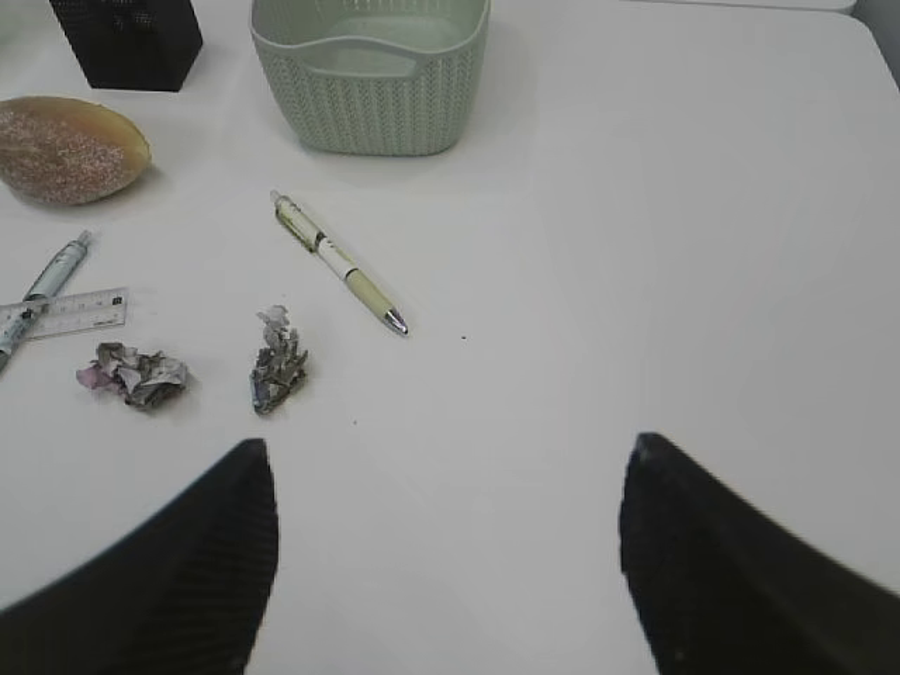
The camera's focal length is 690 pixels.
Counting only the direction the gripper points, the beige grip near 363,288 is ahead of the jaw tips by 28cm.
Counting only the direction the gripper points, the paper scrap near 145,380 is ahead of the jaw tips by 21cm.
Counting only the direction the gripper points, the basket near 370,76 is ahead of the jaw tips by 34cm.
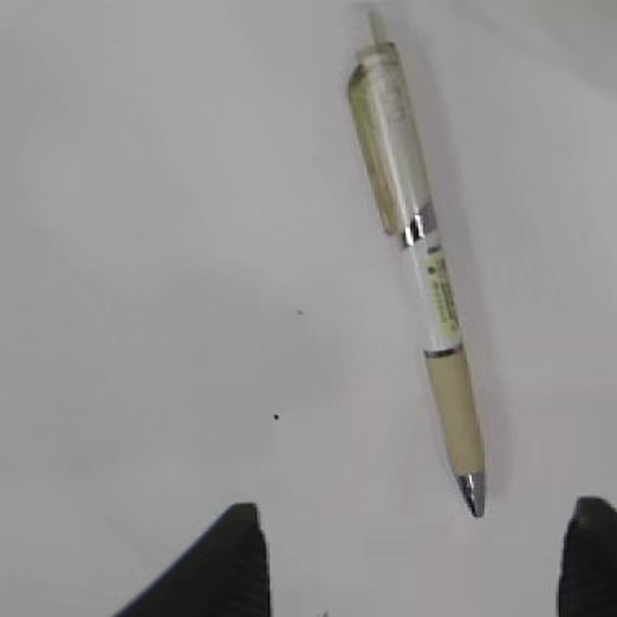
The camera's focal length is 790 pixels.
Counting only the direction the gripper points, the cream-barrelled pen near 377,89 is ahead of the jaw tips by 12cm.
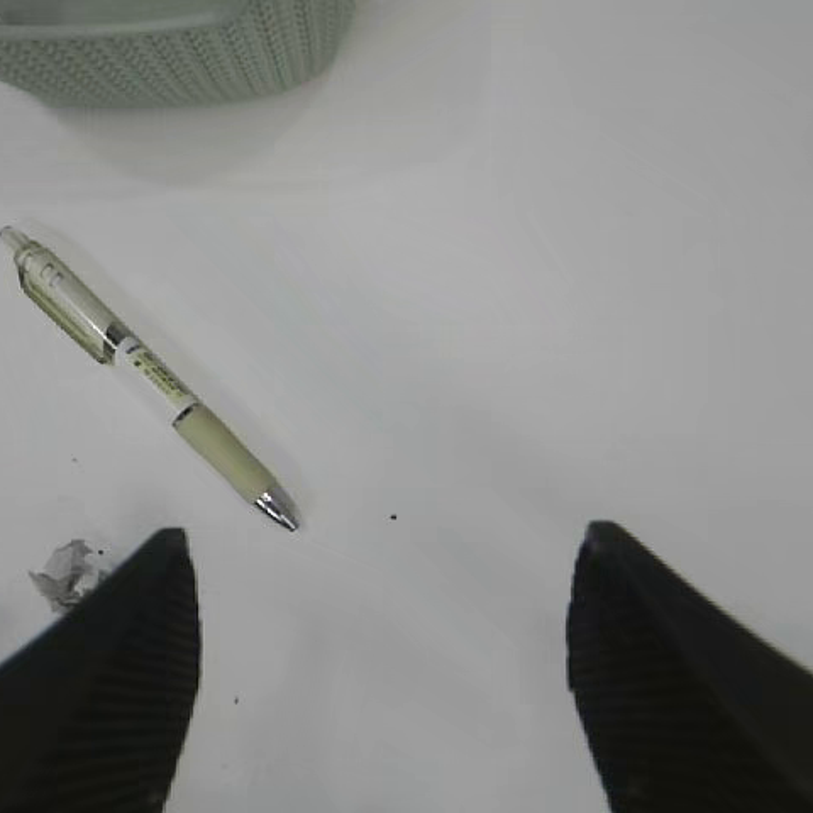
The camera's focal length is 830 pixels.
Counting only the direction the gripper points, the cream-barrelled pen near 71,305 is ahead of the jaw tips by 18cm.
